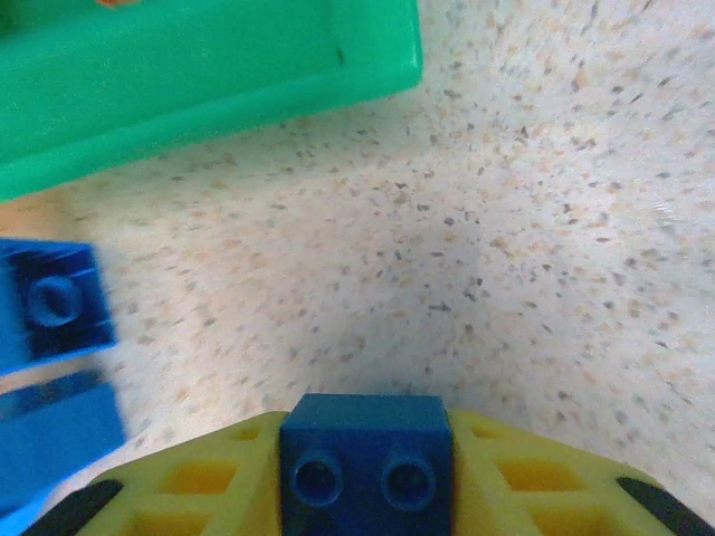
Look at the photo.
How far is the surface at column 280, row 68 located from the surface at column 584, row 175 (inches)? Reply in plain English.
Straight line: 3.1 inches.

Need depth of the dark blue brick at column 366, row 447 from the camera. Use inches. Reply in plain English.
The camera is 3.1 inches from the dark blue brick at column 366, row 447.

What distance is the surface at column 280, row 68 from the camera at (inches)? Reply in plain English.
Roughly 3.3 inches.

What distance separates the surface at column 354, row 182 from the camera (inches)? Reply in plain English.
4.7 inches.

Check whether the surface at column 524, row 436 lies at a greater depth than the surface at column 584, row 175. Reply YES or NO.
NO

